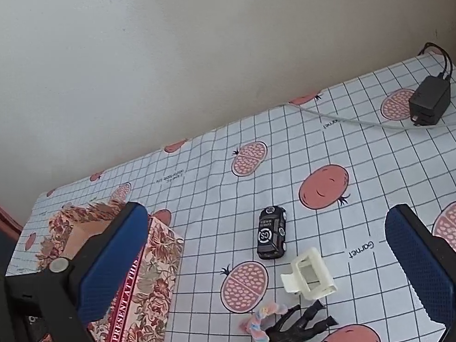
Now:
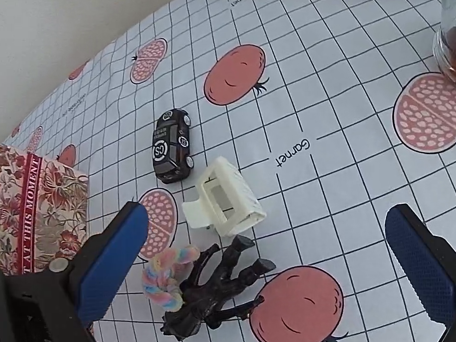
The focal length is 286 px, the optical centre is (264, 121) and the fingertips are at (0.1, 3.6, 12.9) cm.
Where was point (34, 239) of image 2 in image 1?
[135, 279]
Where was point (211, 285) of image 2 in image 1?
[291, 331]
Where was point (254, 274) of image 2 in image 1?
[326, 326]
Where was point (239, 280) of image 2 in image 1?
[314, 329]
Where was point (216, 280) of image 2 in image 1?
[296, 328]
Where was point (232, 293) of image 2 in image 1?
[306, 338]
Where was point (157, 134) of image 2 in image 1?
[262, 223]
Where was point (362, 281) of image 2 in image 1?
[395, 337]
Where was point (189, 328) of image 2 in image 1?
out of view
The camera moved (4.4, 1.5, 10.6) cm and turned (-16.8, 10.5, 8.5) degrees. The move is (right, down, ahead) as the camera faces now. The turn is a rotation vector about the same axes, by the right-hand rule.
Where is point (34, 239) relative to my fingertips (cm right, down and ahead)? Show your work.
Same point in image 1: (135, 279)
Lens distortion: too large to triangulate
Depth ≈ 20.0 cm
Right of the camera ≈ -23.3 cm
Down from the camera ≈ 11.9 cm
Offset = (right, down, depth) - fingertips = (-23.3, 11.9, 20.0) - (0.1, 3.6, 12.9) = (-23.4, 8.3, 7.1) cm
If I closed now, would that point be between the fingertips? no
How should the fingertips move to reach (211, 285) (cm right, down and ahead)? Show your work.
Same point in image 1: (291, 331)
Lens distortion: too large to triangulate
Depth ≈ 17.6 cm
Right of the camera ≈ -3.7 cm
Down from the camera ≈ 11.6 cm
Offset = (right, down, depth) - fingertips = (-3.7, 11.6, 17.6) - (0.1, 3.6, 12.9) = (-3.8, 8.0, 4.7) cm
If I closed now, would that point be between the fingertips? no
